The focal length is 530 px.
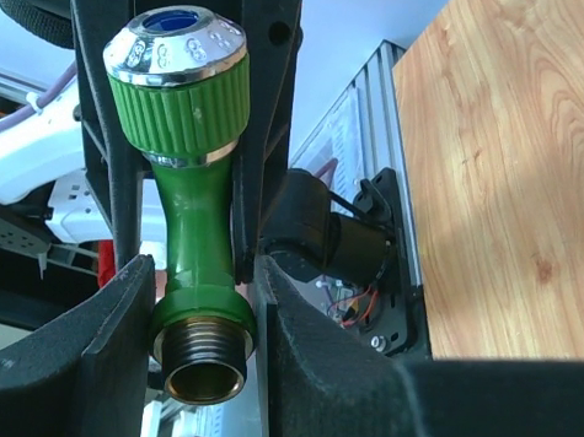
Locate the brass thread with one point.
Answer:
[205, 366]

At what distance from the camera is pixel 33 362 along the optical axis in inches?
2.74

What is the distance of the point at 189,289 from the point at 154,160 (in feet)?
0.114

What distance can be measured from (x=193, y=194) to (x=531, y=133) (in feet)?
1.137

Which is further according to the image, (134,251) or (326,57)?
(326,57)

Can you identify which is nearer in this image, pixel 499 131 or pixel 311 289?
pixel 499 131

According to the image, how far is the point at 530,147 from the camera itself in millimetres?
414

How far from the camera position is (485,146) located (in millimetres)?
460

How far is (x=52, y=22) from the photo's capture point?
0.265m

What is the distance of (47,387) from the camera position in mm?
60

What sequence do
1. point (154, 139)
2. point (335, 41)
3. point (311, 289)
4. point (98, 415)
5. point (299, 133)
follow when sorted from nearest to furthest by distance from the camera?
point (98, 415) < point (154, 139) < point (311, 289) < point (335, 41) < point (299, 133)

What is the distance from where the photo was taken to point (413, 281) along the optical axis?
0.489 meters

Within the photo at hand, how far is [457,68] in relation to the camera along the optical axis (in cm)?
52.9

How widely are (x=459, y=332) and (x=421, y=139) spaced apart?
21.1 centimetres

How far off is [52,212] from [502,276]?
389mm

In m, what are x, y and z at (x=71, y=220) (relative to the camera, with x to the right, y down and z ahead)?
(-0.208, 0.002, 0.478)

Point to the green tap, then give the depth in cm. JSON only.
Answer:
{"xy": [199, 182], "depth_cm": 14.1}

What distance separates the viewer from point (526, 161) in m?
0.413

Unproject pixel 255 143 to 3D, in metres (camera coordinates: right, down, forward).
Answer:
(-0.012, -0.023, 0.160)
